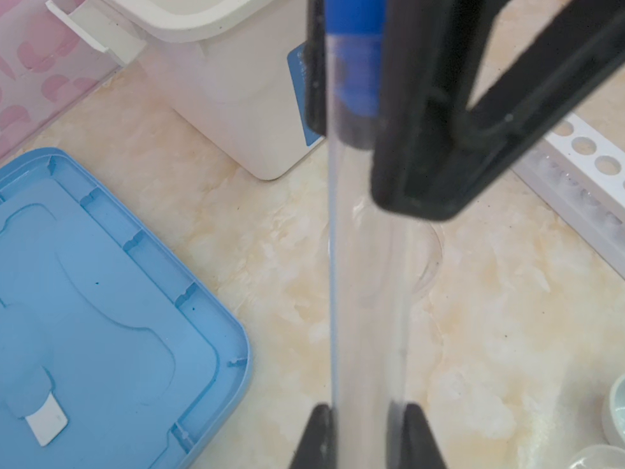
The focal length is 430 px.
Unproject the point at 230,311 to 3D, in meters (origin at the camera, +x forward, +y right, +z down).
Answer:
(0.343, -0.059, 0.052)

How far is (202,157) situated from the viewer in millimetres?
430

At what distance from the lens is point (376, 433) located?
83 mm

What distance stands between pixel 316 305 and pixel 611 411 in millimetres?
195

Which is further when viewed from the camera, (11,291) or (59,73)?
(59,73)

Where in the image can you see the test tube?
(365, 320)

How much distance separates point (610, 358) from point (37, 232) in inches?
18.33

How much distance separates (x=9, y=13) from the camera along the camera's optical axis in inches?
18.07

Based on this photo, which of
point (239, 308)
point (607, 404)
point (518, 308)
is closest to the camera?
point (607, 404)

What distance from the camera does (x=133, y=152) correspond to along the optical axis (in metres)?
0.452

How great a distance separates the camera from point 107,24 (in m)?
0.313

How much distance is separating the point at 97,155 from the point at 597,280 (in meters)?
0.467

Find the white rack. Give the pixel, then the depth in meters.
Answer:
(610, 181), 0.275 meters

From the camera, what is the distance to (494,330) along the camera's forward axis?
0.294 metres

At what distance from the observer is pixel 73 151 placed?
46.8 centimetres

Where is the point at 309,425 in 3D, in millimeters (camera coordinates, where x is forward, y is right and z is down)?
(90, 0, 35)

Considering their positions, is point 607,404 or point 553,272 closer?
point 607,404

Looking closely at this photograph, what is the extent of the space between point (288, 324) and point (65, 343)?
0.165 meters

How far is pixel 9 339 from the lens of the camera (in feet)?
1.187
